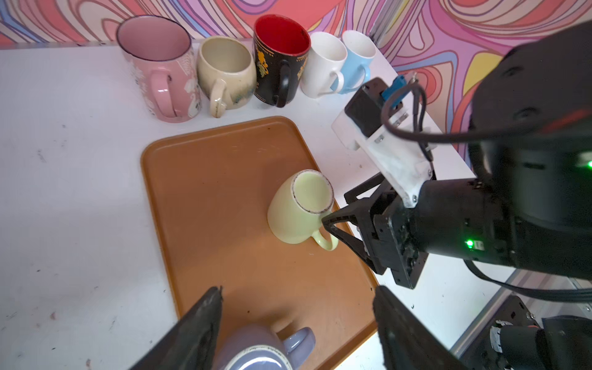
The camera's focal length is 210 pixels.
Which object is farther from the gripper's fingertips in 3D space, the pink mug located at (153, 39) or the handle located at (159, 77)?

The pink mug

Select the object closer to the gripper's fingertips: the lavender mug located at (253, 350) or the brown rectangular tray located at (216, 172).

The lavender mug

